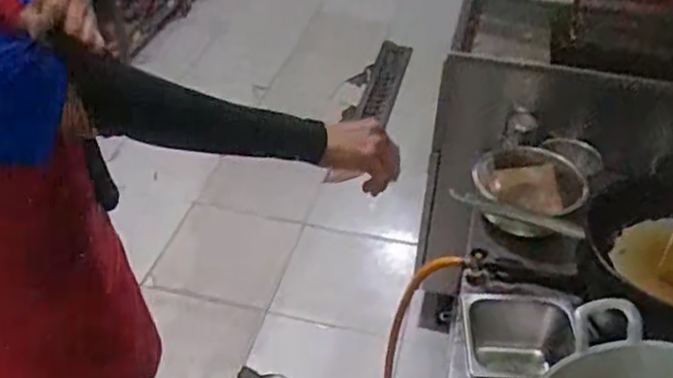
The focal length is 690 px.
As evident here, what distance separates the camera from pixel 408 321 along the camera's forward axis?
2087 mm

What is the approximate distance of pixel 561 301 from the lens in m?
1.108

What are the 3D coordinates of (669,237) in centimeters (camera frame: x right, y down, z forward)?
(55.7, 8.2, 114.9)

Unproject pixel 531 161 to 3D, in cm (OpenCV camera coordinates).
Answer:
(41.8, -5.9, 147.2)

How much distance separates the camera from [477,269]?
1.231 meters

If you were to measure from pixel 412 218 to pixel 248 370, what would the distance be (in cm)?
74.8

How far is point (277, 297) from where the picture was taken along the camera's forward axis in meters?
2.618

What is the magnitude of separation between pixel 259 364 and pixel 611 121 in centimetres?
116.1

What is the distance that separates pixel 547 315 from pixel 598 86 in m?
0.629

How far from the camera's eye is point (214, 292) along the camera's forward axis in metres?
2.700

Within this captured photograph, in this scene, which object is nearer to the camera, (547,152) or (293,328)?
(547,152)

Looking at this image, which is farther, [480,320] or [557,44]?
[557,44]

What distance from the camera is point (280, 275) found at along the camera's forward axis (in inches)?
104.57

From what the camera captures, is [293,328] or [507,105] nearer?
[507,105]

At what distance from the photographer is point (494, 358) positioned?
1138mm

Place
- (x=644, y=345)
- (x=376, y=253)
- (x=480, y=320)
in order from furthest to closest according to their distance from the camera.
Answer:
(x=376, y=253) → (x=480, y=320) → (x=644, y=345)

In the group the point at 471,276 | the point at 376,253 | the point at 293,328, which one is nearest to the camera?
the point at 471,276

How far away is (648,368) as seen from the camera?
85.4 cm

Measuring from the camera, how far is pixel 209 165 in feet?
8.717

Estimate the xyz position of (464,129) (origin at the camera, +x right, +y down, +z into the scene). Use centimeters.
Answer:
(30.4, -14.2, 164.2)

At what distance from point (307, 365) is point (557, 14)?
3.769ft

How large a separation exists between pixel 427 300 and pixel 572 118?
0.732 m

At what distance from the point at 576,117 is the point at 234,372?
117.8cm
